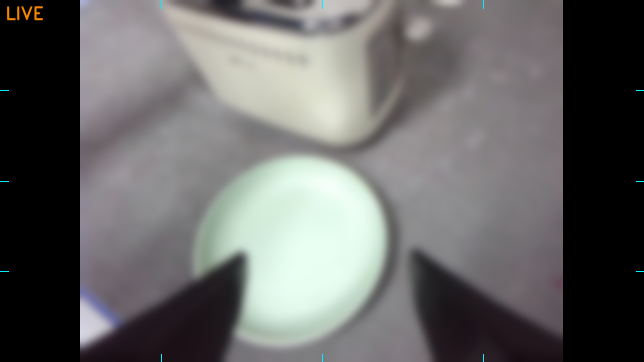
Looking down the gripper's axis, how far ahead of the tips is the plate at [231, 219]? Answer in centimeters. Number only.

23.5

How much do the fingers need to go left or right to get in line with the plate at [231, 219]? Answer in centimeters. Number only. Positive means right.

-10.8

